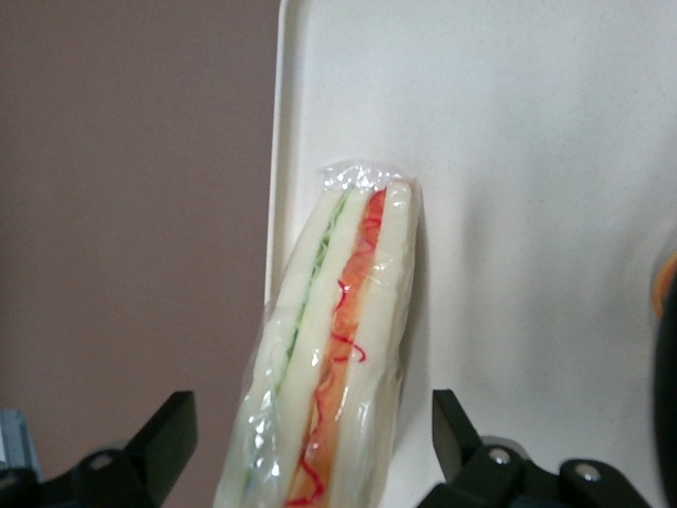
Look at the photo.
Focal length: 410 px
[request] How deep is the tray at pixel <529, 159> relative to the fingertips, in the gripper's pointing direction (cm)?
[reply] 3 cm
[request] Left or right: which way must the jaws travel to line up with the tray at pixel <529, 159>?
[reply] right
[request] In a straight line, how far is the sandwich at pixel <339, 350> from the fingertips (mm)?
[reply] 20 mm
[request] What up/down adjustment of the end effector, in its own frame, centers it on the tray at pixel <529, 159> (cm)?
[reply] up 9 cm
